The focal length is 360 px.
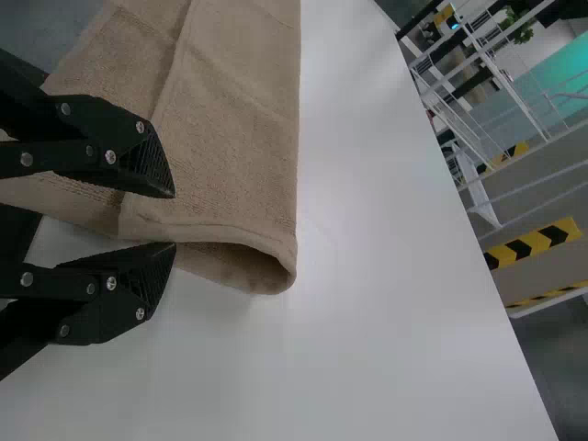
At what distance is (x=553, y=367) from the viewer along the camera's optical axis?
10.129 feet

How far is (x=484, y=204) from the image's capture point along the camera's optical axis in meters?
1.967

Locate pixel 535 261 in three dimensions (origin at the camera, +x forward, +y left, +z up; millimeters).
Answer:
(2170, -1432, -261)

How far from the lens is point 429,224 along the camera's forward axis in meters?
0.519

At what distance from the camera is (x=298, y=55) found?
459mm

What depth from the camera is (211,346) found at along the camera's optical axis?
21.1cm

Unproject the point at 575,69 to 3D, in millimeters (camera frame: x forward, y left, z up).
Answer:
(2294, -1773, 956)

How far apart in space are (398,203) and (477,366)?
0.216m

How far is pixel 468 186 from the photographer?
2046 mm

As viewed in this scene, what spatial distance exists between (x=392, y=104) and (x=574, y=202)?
1825 millimetres

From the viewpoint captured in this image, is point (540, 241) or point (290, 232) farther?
point (540, 241)

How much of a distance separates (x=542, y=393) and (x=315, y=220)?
3190 millimetres

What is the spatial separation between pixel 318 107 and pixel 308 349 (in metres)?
0.314

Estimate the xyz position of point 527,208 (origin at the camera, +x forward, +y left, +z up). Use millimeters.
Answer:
(2118, -1354, 61)

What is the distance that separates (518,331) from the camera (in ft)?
9.595

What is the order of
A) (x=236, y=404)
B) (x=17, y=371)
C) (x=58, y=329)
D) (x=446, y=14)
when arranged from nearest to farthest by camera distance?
(x=58, y=329)
(x=17, y=371)
(x=236, y=404)
(x=446, y=14)

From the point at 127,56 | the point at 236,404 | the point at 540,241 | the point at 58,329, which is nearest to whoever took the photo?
the point at 58,329

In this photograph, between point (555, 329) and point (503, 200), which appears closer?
point (503, 200)

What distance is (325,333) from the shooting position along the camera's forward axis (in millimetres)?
280

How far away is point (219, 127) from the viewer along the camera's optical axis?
29.4cm

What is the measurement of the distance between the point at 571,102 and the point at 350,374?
2.537 meters

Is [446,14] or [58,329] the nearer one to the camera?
[58,329]

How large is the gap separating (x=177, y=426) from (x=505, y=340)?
0.479m
